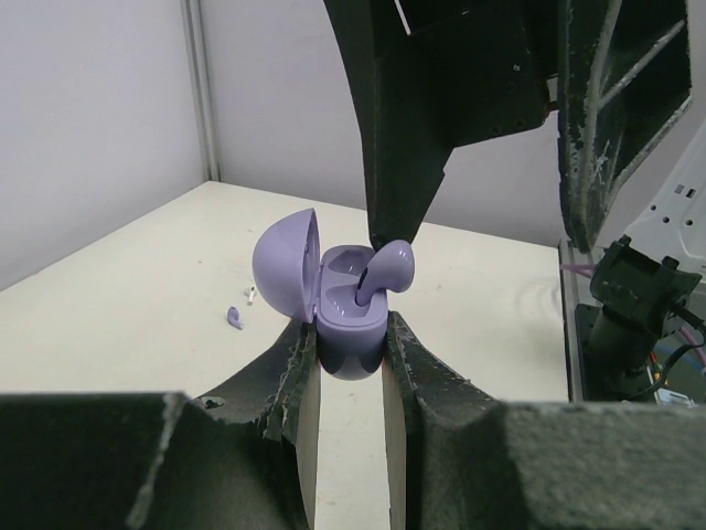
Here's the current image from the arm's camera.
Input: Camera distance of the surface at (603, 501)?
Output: Around 2.9 cm.
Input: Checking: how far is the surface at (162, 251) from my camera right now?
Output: Around 67.0 cm.
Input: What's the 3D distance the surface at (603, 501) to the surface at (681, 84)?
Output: Around 15.2 cm.
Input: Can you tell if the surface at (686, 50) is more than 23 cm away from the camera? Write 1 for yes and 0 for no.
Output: 0
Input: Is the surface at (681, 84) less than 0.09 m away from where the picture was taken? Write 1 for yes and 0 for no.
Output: 0
